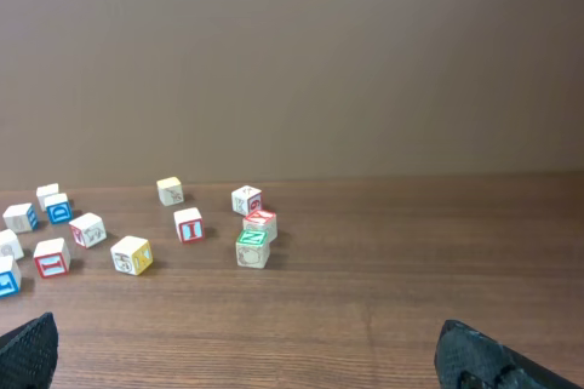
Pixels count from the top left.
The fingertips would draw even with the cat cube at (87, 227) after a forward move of 34.7 cm.
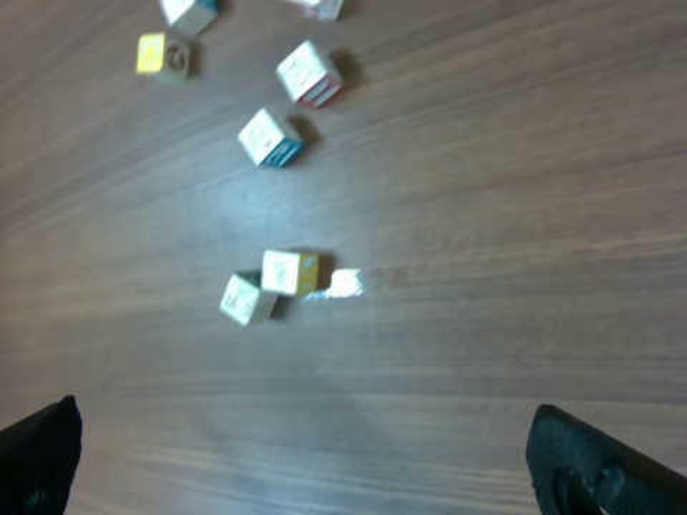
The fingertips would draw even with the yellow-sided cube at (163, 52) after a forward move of 34.6 cm.
